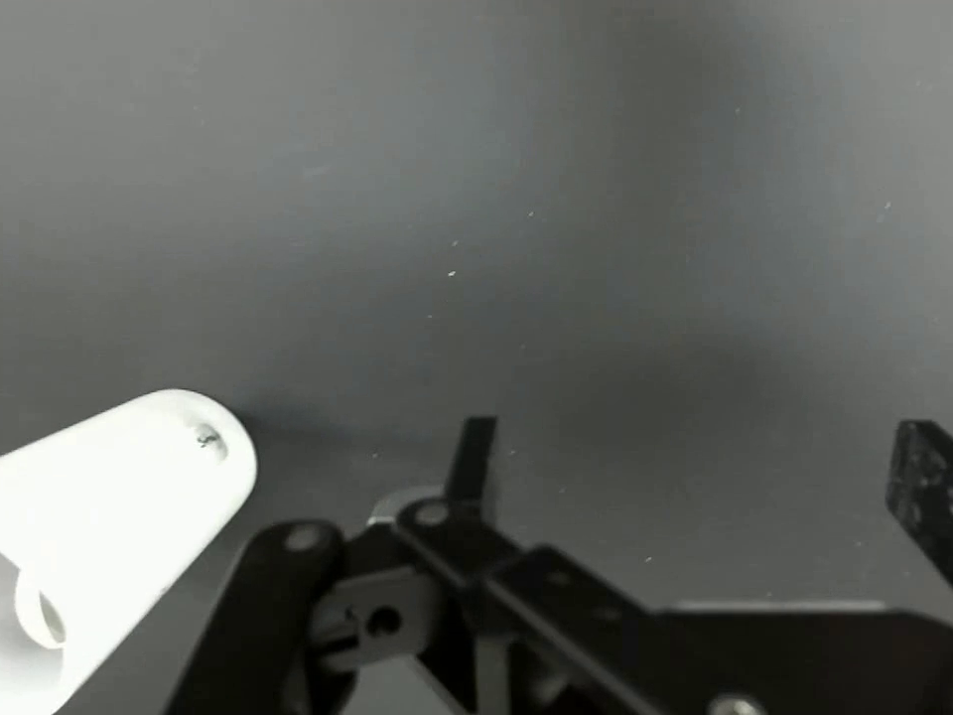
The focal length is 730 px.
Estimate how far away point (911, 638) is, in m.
0.091
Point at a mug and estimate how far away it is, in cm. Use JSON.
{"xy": [122, 506], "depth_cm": 25.8}
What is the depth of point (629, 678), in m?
0.075
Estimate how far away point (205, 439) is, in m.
0.316
